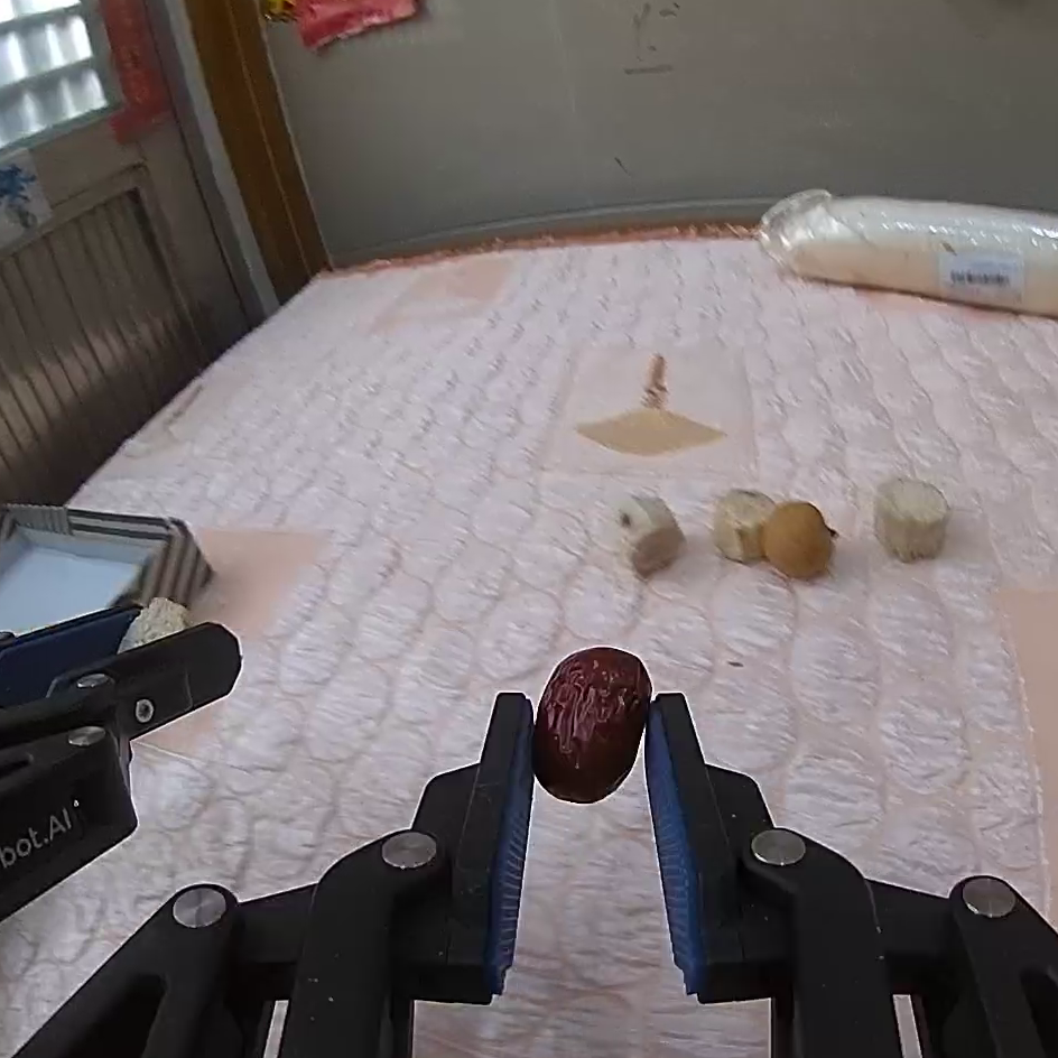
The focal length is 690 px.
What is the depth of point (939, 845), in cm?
15.9
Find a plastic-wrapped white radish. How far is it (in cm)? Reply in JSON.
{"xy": [1040, 263], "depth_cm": 34.2}
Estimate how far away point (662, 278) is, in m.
0.499
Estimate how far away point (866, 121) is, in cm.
58.3
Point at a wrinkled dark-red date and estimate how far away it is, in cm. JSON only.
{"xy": [599, 694], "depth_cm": 11.4}
